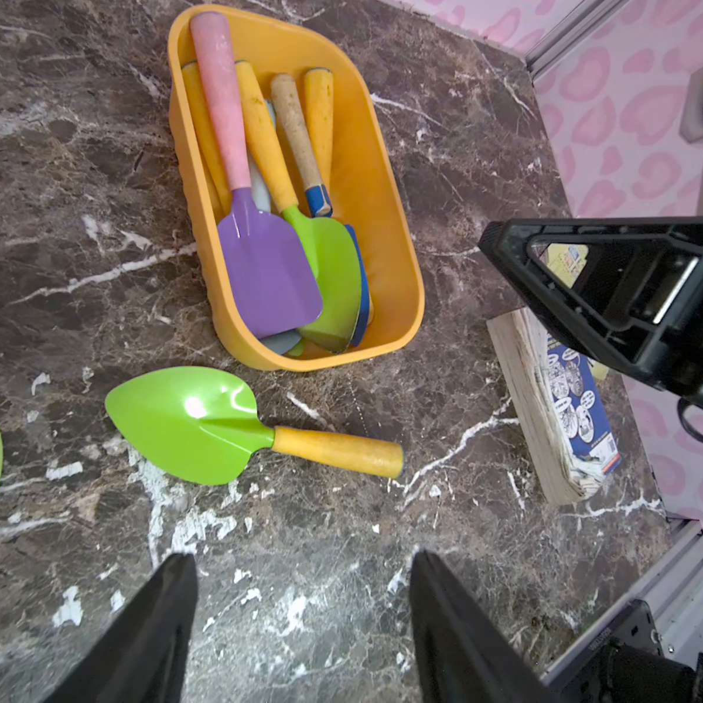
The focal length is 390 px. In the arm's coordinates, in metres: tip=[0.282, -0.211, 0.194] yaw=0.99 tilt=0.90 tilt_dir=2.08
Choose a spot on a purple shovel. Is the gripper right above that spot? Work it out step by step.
Purple shovel: pixel (275, 286)
Spot straight below the gripper: (154, 515)
Gap right in the image ≈ 0.060 m
Gap up in the image ≈ 0.145 m
Image right, in the arm's axes = (cos(yaw), sin(yaw)) = (cos(0.99), sin(0.99)) = (0.549, 0.836)
Image up, in the arm's axes = (-sin(yaw), cos(yaw)) = (-0.836, 0.549)
Move = gap right × image right + gap up × image up = 0.060 × (0.549, 0.836) + 0.145 × (-0.836, 0.549) = (-0.088, 0.130) m
New position = tip + move = (0.282, -0.211) + (-0.088, 0.130) = (0.194, -0.081) m
Length of the move = √((-0.088)² + 0.130²) = 0.157 m
Lined up (within 0.02 m)? 0.157 ≥ 0.02, so no
